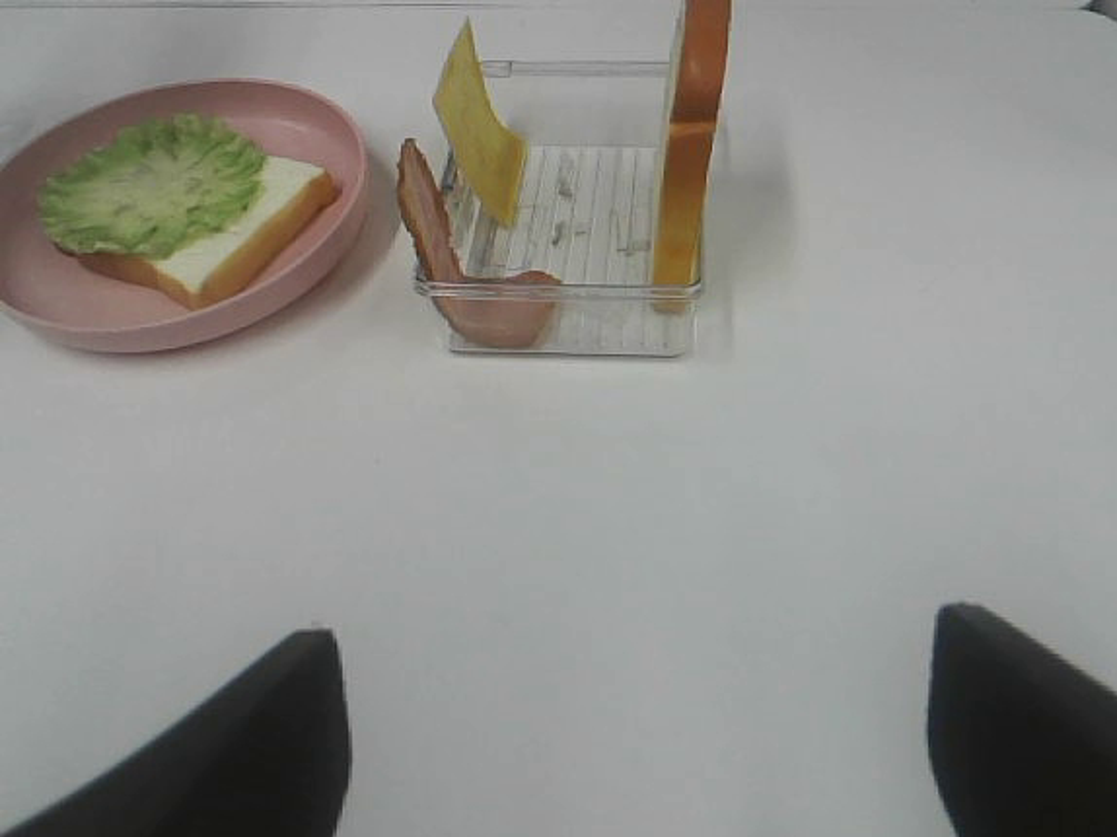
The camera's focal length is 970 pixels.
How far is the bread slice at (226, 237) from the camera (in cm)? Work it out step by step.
Real span ≈ 11.0 cm
Opposite edges: (141, 283), (331, 182)
Span in pixels = sqrt((331 - 141)^2 + (283 - 182)^2) = 215 px
Depth = focal length * real span / span in pixels = 970 * 11.0 / 215 = 49.6 cm
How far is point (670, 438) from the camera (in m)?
0.437
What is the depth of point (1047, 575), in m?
0.388
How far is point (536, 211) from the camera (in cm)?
54.1
